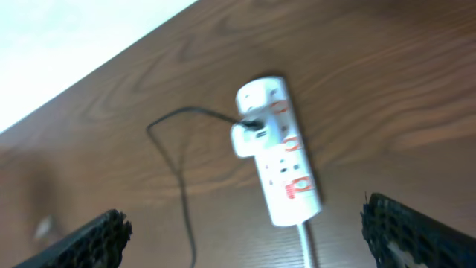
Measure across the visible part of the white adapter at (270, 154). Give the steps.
Real size ≈ 20.6 cm
Opposite edges: (249, 82), (292, 224)
Size in pixels = √((292 - 249)² + (224 - 82)²) = 148 px
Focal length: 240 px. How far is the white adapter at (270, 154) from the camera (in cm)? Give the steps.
Depth = focal length × real size / size in pixels = 240 × 20.6 / 148 = 33.4 cm
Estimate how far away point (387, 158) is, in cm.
29.2
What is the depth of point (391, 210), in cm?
7.6
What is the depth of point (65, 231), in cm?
60.3
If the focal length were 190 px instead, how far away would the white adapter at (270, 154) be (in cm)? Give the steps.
Depth = focal length × real size / size in pixels = 190 × 20.6 / 148 = 26.4 cm
